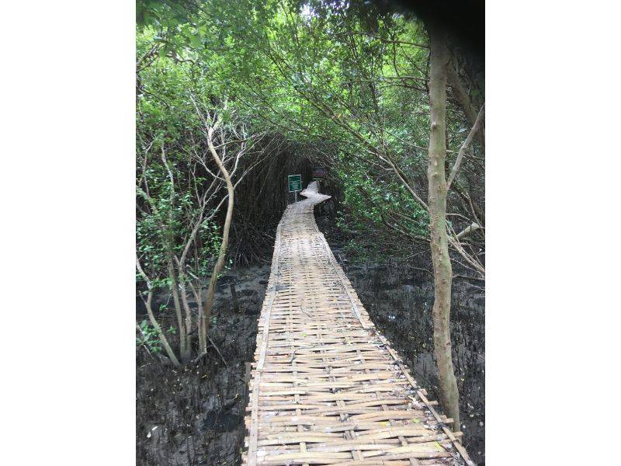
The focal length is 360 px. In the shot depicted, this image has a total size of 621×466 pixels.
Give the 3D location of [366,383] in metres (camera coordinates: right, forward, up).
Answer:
(0.27, 1.73, -0.72)

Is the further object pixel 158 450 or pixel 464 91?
pixel 158 450

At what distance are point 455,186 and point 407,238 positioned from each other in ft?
6.15

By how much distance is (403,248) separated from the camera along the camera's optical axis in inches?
177

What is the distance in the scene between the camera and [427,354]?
153 inches

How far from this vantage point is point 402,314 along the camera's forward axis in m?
4.80

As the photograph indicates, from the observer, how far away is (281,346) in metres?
2.10

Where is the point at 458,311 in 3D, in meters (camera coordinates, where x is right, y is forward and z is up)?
(1.67, 4.10, -0.88)

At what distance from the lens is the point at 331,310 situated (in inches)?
103

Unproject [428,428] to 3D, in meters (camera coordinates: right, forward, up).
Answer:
(0.46, 1.42, -0.77)

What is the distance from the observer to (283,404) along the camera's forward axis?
157 centimetres

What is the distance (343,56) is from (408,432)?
202 centimetres

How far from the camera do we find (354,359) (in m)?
1.95

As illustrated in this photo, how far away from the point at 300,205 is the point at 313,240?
12.1ft

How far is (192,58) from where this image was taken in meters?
1.92

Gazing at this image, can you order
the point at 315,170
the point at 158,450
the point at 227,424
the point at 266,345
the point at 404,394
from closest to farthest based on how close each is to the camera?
the point at 404,394, the point at 266,345, the point at 158,450, the point at 227,424, the point at 315,170

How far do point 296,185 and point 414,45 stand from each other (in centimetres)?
575

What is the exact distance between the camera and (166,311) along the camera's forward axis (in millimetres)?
3873

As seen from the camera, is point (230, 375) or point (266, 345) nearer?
point (266, 345)

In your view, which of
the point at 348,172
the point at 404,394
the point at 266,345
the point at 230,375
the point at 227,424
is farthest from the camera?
the point at 348,172

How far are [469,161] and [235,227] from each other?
4.55m

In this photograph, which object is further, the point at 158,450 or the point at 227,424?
the point at 227,424

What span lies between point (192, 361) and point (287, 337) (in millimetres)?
1842
